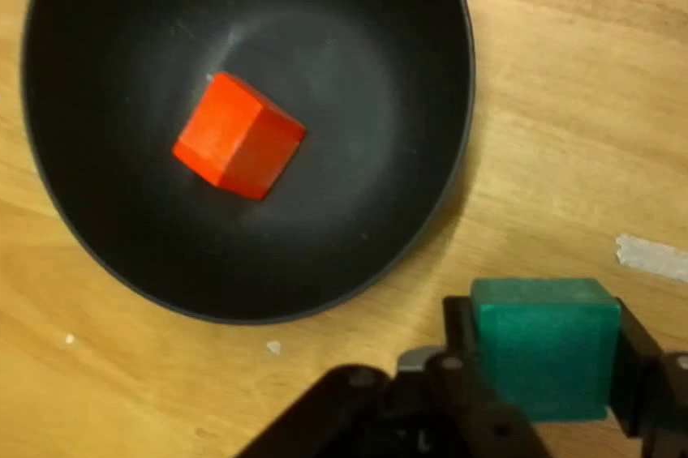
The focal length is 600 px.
> The orange block at (234, 134) is how far from the camera?
0.234 meters
> the orange block at (234, 134), width
0.043 meters
> Can you measure the bowl at (348, 203) to the orange block at (234, 134)?
0.057 meters
> Is the bowl nearer to the camera than the green block at (545, 357), or the other way round?
the green block
